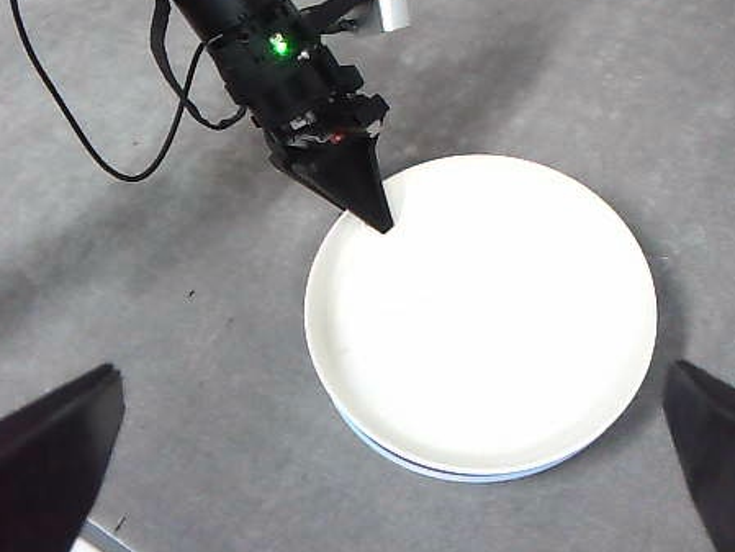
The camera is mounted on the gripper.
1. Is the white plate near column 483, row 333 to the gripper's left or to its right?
Right
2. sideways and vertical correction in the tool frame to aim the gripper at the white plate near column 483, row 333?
Right by 55 millimetres, then down by 161 millimetres
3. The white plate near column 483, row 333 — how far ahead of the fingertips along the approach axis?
287 millimetres
